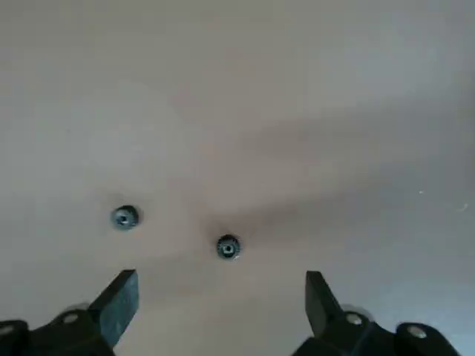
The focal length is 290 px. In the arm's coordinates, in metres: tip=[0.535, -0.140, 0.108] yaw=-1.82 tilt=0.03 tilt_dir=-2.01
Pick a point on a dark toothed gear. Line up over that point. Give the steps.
Dark toothed gear: pixel (228, 246)
Going straight down, the gripper lands at: (228, 221)
Error right in the picture ≈ 0.000 m
Error up in the picture ≈ -0.022 m
Picture right, in the arm's axes = (cos(yaw), sin(yaw)) = (cos(-1.82), sin(-1.82)) = (-0.247, -0.969)
Picture up, in the arm's axes = (-sin(yaw), cos(yaw)) = (0.969, -0.247)
Move = error right × picture right + error up × picture up = 0.000 × (-0.247, -0.969) + (-0.022) × (0.969, -0.247) = (-0.021, 0.005) m
New position = tip + move = (0.535, -0.140) + (-0.021, 0.005) = (0.514, -0.135) m
Length of the move = √((-0.021)² + 0.005²) = 0.022 m
Lined up to begin with (within 0.02 m)? 0.022 ≥ 0.02, so no
